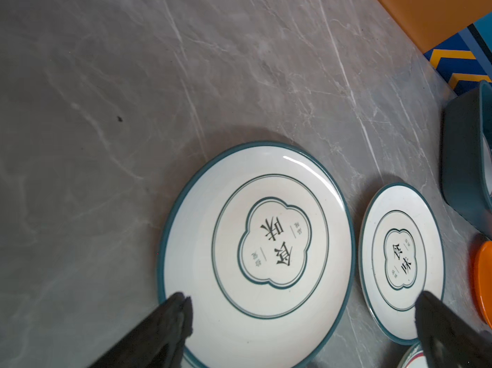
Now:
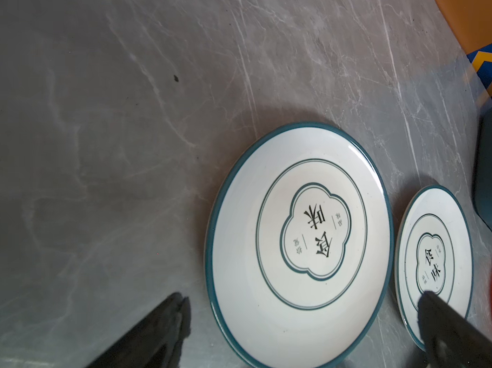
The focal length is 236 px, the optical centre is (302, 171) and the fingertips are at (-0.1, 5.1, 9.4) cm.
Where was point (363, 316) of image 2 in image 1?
[330, 316]
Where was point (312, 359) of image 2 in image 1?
[279, 365]
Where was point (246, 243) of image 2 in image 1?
[200, 264]
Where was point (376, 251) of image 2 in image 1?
[339, 254]
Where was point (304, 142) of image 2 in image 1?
[255, 160]
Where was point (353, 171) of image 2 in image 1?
[309, 181]
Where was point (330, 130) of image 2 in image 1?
[280, 147]
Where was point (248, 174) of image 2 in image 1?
[197, 198]
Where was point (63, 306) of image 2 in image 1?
[19, 346]
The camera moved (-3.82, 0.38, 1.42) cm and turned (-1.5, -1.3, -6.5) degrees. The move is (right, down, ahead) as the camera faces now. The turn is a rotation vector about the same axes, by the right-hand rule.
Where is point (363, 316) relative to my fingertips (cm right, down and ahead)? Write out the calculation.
Match in image 1: (330, 316)
Lens distortion: small
Without the rotation = (330, 316) rotated by (1.5, 1.3, 6.5) degrees = (319, 310)
Shift in x = 319 − 363 = -44 px
Pixels from centre = 319 − 302 = 17 px
Depth = (focal length × move right − pixels from centre × move ahead) ÷ shift = (236 × (-3.82) − 17 × 1.42) ÷ (-44) = (-901.52 − 24.14) ÷ (-44) = -925.66 ÷ (-44) = 21.0 cm
Right of the camera ≈ 5.4 cm
Down from the camera ≈ 12.1 cm
Offset = (right, down, depth) − fingertips = (5.4, 12.1, 21.0) − (-0.1, 5.1, 9.4) = (5.5, 7.0, 11.6) cm
Between the fingers? no
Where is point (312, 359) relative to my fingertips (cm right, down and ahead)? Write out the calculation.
Match in image 1: (279, 365)
Lens distortion: small
Without the rotation = (279, 365) rotated by (1.5, 1.3, 6.5) degrees = (264, 351)
Shift in x = 264 − 312 = -48 px
Pixels from centre = 264 − 302 = -38 px
Depth = (focal length × move right − pixels from centre × move ahead) ÷ shift = (236 × (-3.82) − (-38) × 1.42) ÷ (-48) = (-901.52 − (-53.96)) ÷ (-48) = -847.56 ÷ (-48) = 17.7 cm
Right of the camera ≈ 0.8 cm
Down from the camera ≈ 13.2 cm
Offset = (right, down, depth) − fingertips = (0.8, 13.2, 17.7) − (-0.1, 5.1, 9.4) = (0.9, 8.1, 8.3) cm
Between the fingers? no
